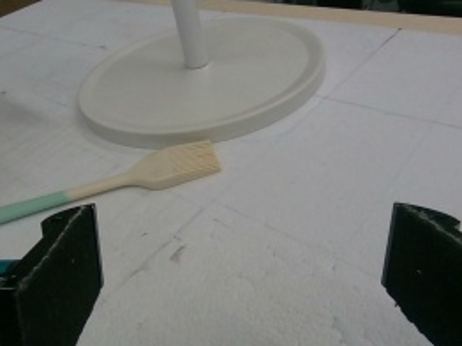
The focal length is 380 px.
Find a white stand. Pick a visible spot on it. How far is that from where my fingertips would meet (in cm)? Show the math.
Where the fingertips would meet: at (232, 241), depth ≈ 11.2 cm
White stand: at (208, 75), depth ≈ 30.5 cm
Ahead = object depth - fingertip depth = 30.5 - 11.2 = 19.3 cm
Right of the fingertips ≈ -0.3 cm
Down from the fingertips ≈ -11.8 cm
Distance = √(ahead² + right² + down²) = √(19.3² + (-0.3)² + (-11.8)²) = 22.6 cm
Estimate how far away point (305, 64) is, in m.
0.292
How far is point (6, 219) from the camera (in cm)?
23.3
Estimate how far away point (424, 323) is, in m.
0.086
